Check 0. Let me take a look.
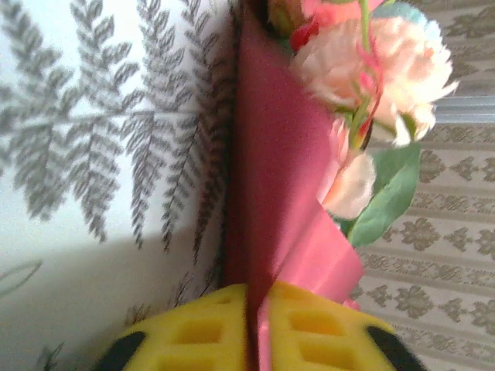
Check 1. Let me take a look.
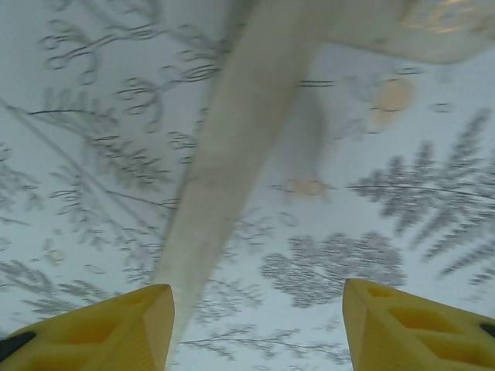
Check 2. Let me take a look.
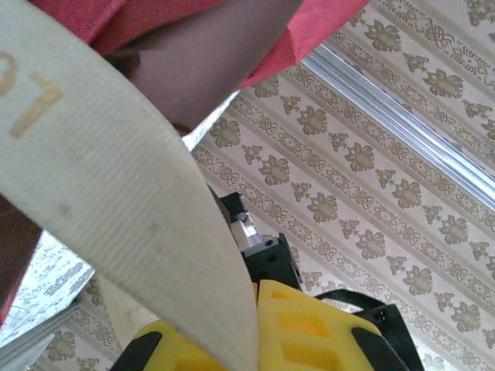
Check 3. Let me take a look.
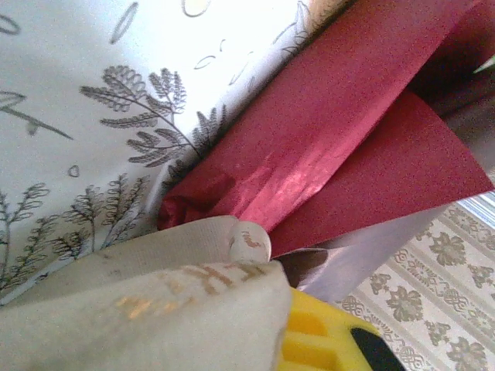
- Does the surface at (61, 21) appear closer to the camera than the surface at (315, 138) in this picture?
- yes
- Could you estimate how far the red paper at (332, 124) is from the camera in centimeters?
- 10 cm
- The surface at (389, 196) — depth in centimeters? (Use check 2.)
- 67 cm
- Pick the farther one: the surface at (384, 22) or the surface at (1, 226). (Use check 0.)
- the surface at (384, 22)
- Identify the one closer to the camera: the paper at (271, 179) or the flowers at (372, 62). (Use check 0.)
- the paper
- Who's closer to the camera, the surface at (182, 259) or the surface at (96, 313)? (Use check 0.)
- the surface at (96, 313)
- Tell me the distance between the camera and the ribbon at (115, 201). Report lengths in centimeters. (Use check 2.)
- 5 cm
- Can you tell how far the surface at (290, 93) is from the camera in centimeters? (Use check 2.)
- 67 cm
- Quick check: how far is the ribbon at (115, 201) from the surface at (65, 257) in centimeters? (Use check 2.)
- 40 cm
